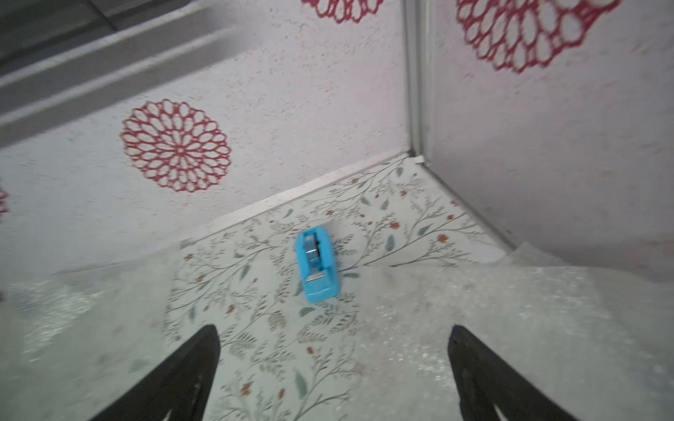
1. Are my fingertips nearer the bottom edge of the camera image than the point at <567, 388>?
No.
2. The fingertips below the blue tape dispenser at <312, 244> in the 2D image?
Yes.
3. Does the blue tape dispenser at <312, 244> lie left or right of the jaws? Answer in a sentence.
Measured against the claw, the blue tape dispenser at <312, 244> lies left.
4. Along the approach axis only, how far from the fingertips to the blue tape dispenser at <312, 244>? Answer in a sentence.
The along-axis distance from the fingertips to the blue tape dispenser at <312, 244> works out to 22.4 centimeters.
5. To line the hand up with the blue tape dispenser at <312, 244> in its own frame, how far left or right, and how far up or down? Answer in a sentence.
To center the blue tape dispenser at <312, 244> on the tool axis, the gripper moves 3.4 centimeters left and 11.4 centimeters down.
